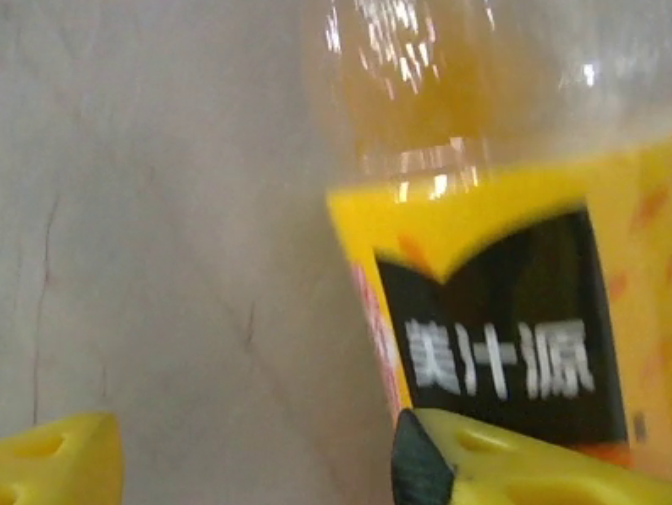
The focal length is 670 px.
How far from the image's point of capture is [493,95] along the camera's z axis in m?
0.14

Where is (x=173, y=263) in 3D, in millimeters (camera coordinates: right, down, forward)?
(-31, 2, 123)

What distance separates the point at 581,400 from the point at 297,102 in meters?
0.07

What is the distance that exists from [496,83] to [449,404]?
7.4 cm

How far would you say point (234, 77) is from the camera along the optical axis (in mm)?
124

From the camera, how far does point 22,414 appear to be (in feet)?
0.38

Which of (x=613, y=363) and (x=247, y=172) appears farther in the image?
(x=247, y=172)

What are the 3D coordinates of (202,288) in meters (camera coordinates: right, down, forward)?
(-0.026, 0.007, 0.125)

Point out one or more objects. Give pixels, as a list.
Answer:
- clear bottle [530,126]

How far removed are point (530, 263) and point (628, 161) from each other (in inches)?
0.66

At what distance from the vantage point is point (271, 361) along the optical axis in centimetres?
13.1

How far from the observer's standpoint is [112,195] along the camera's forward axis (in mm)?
118

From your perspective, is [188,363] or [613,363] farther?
[188,363]

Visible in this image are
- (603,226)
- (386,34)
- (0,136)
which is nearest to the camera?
(603,226)

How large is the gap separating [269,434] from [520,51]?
0.09 meters

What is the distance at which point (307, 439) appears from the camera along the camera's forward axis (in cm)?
13.5

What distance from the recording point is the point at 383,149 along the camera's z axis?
5.31 inches

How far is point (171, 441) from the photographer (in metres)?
0.13
